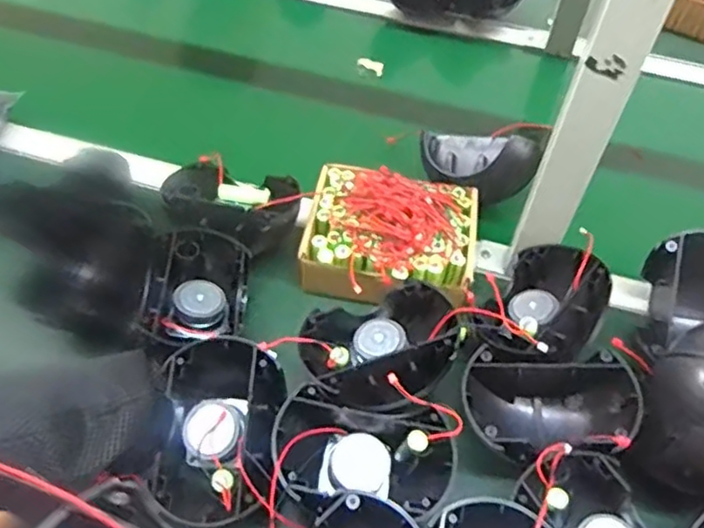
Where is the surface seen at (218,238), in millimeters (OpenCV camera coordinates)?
(-126, -23, 603)

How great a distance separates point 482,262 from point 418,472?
25.2cm

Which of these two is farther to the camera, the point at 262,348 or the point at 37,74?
the point at 37,74

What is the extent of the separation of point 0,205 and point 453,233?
47.1cm

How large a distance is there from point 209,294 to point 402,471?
0.746ft

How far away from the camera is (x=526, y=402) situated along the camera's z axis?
1.821 ft

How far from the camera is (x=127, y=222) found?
1.955ft

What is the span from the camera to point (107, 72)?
1063 millimetres

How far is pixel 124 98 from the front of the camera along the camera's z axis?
107.3 centimetres

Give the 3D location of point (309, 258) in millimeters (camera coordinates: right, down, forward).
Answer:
(-39, -5, 596)

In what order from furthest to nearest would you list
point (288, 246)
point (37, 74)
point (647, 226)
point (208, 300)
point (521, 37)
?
point (37, 74) > point (521, 37) > point (647, 226) > point (288, 246) > point (208, 300)

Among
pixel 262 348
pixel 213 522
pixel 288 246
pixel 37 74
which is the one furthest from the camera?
pixel 37 74

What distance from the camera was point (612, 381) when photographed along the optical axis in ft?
1.770

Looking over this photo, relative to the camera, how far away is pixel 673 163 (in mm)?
773

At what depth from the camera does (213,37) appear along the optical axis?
1.402m

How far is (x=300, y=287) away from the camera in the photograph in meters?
0.631

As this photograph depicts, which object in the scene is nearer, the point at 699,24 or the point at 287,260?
the point at 287,260

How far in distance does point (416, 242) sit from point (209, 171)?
22.8cm

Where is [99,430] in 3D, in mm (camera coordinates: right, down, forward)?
(-179, 120, 453)

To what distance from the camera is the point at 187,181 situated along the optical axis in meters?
0.639

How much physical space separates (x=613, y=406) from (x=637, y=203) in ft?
1.014

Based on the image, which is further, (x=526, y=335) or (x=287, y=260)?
(x=287, y=260)

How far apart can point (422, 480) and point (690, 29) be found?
84.2cm
